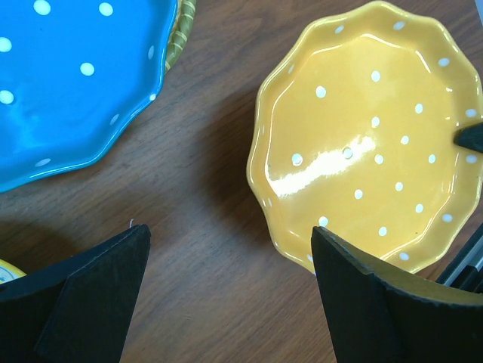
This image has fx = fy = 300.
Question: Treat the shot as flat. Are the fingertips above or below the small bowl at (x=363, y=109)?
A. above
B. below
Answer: B. below

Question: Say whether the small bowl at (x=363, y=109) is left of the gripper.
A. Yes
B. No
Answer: B. No

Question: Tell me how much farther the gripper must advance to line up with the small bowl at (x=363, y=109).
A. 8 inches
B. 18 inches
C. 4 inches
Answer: C. 4 inches

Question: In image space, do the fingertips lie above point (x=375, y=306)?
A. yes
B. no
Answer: A. yes

